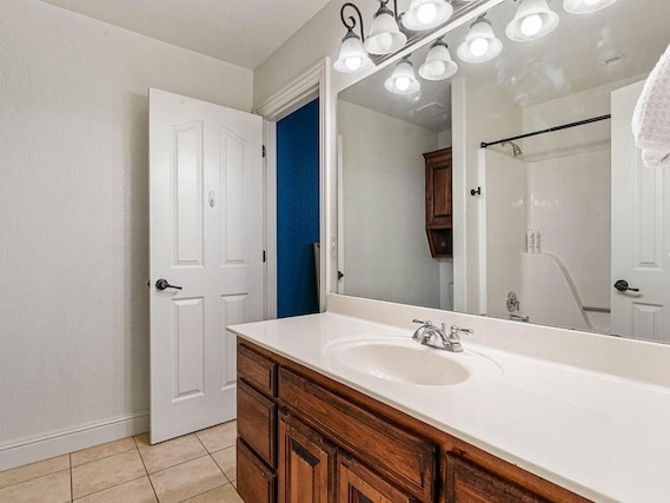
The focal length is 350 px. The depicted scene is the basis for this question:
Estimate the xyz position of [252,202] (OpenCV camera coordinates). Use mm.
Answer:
(-576, -346, 2489)

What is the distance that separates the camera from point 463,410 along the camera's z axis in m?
0.71

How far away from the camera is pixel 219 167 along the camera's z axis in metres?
2.32

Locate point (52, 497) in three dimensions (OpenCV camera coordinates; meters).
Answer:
(-1.28, 1.11, 1.62)

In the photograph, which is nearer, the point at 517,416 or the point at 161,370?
the point at 517,416

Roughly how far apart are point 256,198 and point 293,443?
5.73 feet

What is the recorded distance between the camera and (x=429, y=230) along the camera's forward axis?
56.7 inches

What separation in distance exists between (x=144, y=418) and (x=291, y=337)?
153 cm

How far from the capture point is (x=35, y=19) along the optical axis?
1903 mm

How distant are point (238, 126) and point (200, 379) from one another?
5.47 ft

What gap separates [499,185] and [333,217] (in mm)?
874

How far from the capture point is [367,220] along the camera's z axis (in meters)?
1.75

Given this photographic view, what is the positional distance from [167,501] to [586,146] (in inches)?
83.1

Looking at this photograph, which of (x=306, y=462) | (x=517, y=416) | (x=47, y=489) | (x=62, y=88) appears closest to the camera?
(x=517, y=416)

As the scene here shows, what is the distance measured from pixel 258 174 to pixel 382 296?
4.54 feet

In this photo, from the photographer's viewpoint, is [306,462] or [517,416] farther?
[306,462]

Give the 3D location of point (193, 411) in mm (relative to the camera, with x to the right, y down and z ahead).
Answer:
(-870, 986, 2196)

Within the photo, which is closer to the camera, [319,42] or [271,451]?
[271,451]

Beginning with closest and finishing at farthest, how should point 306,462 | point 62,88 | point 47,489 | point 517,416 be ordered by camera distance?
point 517,416 → point 306,462 → point 47,489 → point 62,88

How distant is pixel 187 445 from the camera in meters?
2.05

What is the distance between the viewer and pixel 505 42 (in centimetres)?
116

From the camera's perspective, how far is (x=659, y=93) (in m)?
0.57

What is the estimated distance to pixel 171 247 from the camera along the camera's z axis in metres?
2.13
